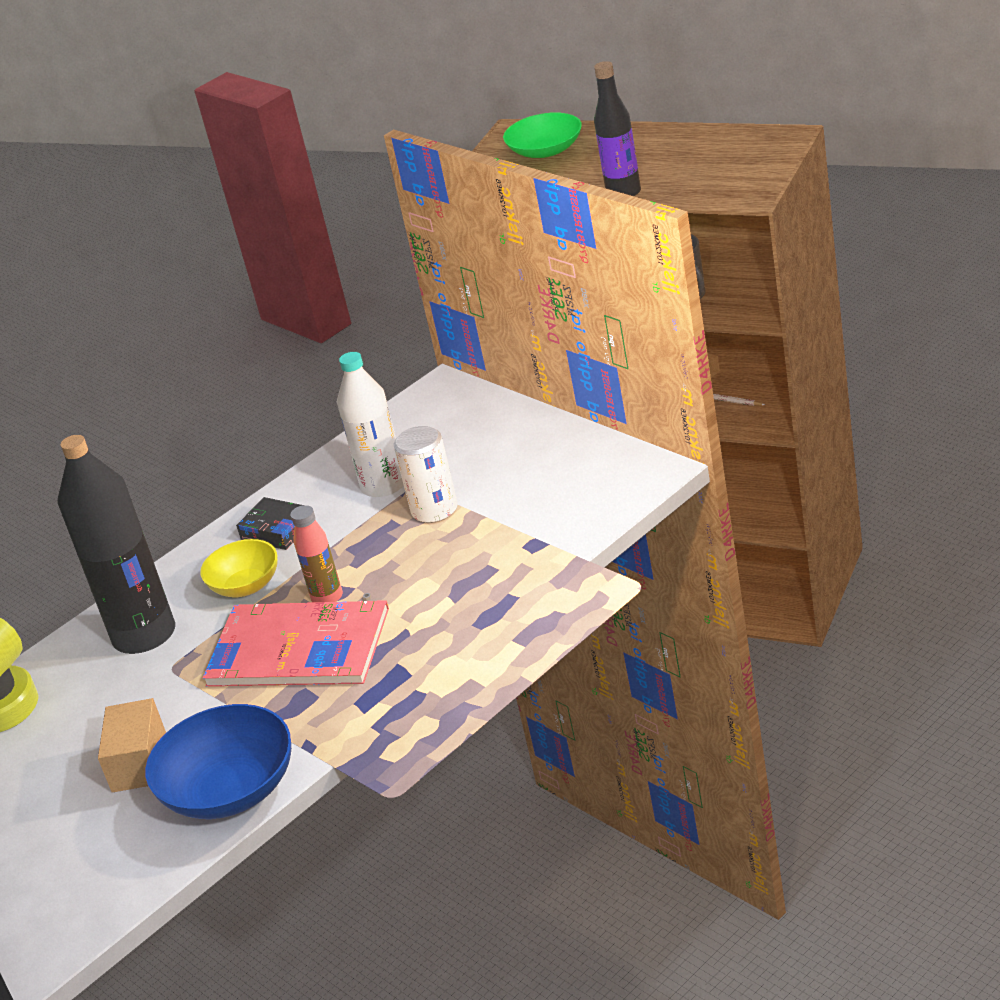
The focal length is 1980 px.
**Question:** Please compute the straight-line distance between the bowl seen at (219, 761) and the book seen at (297, 644). Tell me briefly.
**Answer:** Somewhere around 21 cm.

**Question:** Depth reading at the book seen at (297, 644)? Tell me briefly.
**Answer:** 253 cm from the camera.

**Question:** Please tell me the depth of the point at (943, 886) as seen from the camera. Tell me briefly.
**Answer:** 322 cm or so.

**Question:** Please report the distance between the lens and the bowl seen at (219, 761). Answer in a sentence.
**Answer:** I'd say 239 cm.

**Question:** How much further from the lens than the bottle seen at (368, 429) is the point at (330, 432)? Answer in a sentence.
**Answer:** That's about 194 cm.

**Question:** I want to know how far the point at (943, 886) is from the bottle seen at (368, 429). Tell me briefly.
**Answer:** About 126 cm apart.

